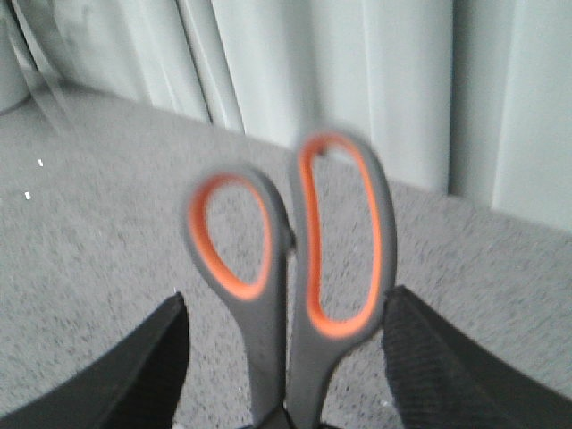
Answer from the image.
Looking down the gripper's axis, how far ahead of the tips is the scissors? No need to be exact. roughly 2 centimetres
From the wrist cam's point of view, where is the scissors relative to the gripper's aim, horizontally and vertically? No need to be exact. left: 0 centimetres / down: 5 centimetres
